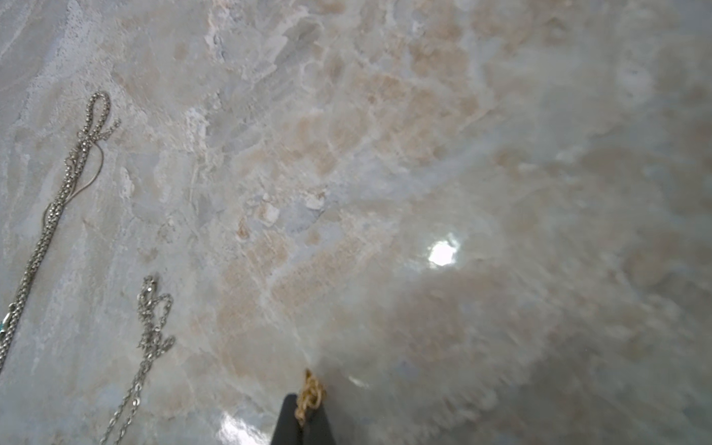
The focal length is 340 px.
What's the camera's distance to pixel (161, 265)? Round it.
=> I'd estimate 12 centimetres.
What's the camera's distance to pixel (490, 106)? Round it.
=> I'd estimate 10 centimetres.
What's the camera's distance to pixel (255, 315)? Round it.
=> I'd estimate 11 centimetres.
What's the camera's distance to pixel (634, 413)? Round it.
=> I'd estimate 8 centimetres.
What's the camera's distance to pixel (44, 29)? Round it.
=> I'd estimate 18 centimetres.
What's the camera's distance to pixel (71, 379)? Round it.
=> I'd estimate 13 centimetres.
